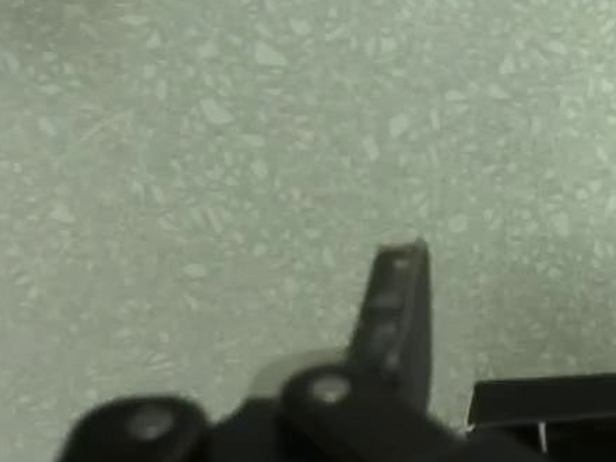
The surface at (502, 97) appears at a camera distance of 23.4 centimetres.
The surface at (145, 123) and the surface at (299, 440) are 15.8 centimetres apart.
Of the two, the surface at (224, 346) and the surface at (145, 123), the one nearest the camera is the surface at (145, 123).
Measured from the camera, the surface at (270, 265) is 28.0 centimetres away.
